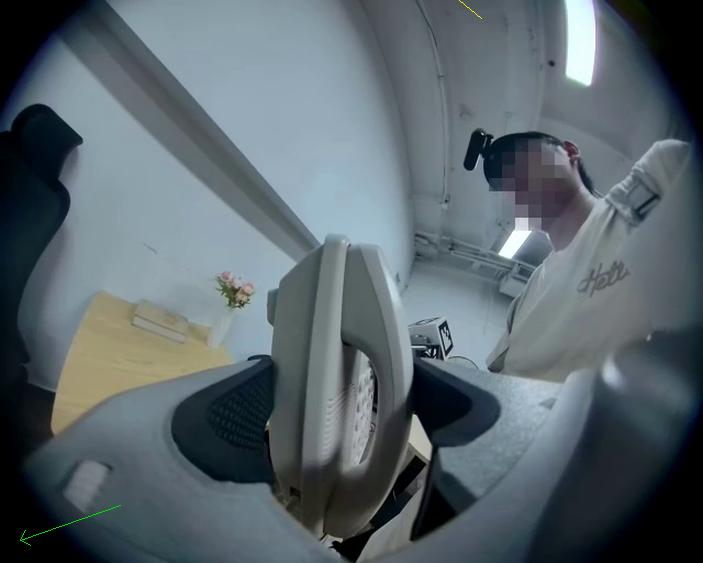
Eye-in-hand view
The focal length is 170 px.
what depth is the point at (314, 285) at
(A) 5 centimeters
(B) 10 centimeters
(B) 10 centimeters
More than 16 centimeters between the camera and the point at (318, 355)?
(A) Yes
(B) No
(B) No
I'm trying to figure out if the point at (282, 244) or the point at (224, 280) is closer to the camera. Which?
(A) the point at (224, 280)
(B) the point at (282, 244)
(A) the point at (224, 280)
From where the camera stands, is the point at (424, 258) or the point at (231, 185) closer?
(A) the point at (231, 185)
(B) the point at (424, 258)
(A) the point at (231, 185)
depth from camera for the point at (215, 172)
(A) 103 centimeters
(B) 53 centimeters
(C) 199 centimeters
(B) 53 centimeters
